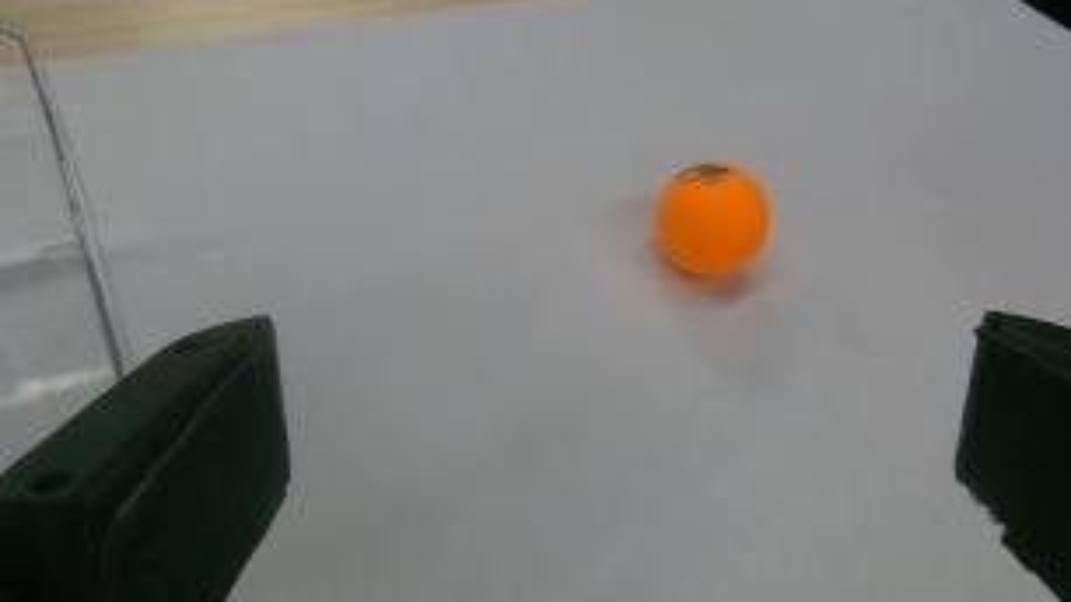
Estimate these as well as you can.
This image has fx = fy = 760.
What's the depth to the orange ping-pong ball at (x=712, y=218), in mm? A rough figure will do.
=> 254 millimetres
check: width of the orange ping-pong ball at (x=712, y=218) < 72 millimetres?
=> yes
